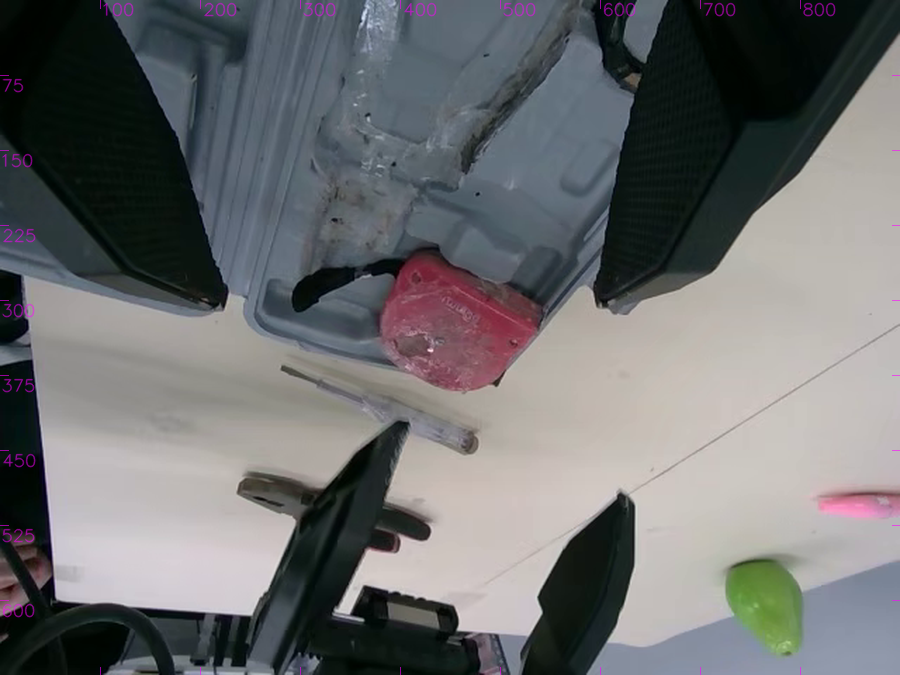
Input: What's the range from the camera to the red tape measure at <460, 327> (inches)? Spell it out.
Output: nine inches
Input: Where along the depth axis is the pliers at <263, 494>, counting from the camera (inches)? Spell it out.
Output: fourteen inches
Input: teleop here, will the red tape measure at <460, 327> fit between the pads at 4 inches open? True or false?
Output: true
